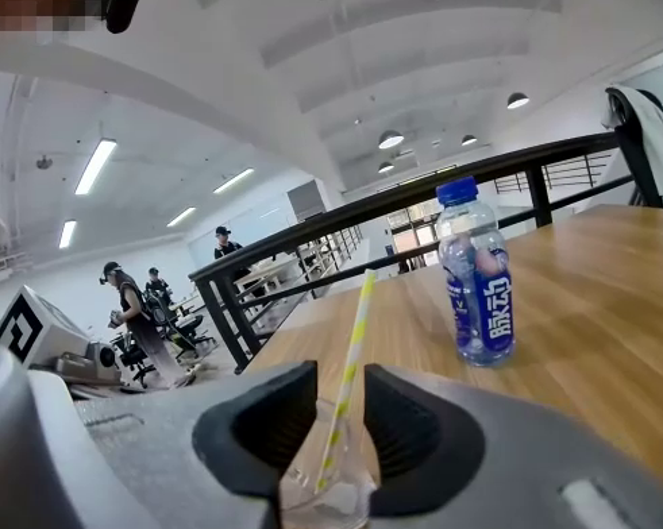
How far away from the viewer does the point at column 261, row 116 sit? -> 200.5 centimeters
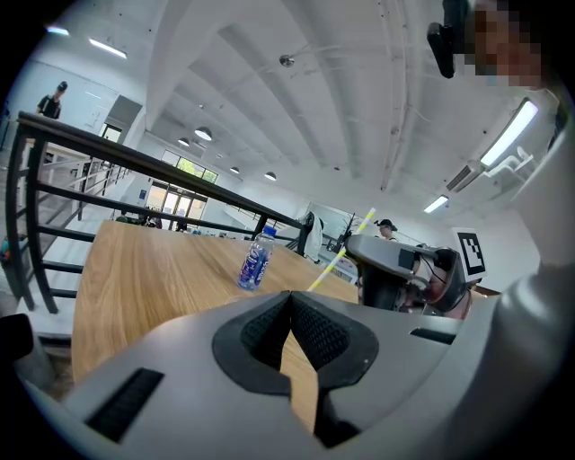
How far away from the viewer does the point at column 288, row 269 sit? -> 72.9 centimeters
